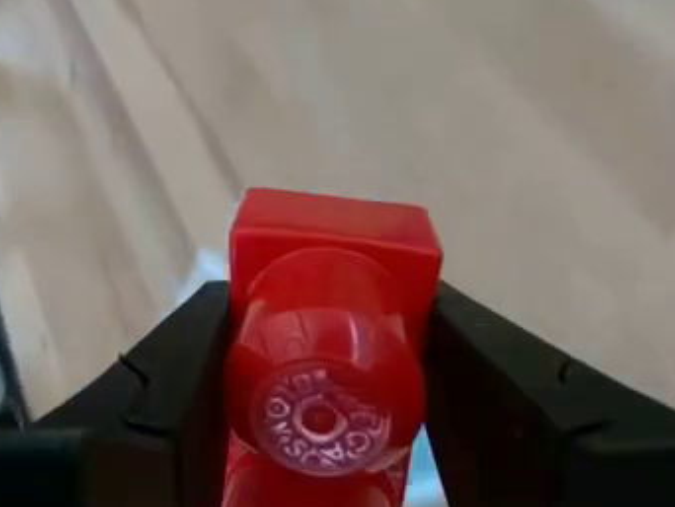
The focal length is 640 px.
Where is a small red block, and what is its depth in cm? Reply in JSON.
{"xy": [326, 340], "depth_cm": 7.6}
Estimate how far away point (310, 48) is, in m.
0.364
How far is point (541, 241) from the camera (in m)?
0.266
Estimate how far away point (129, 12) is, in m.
0.475
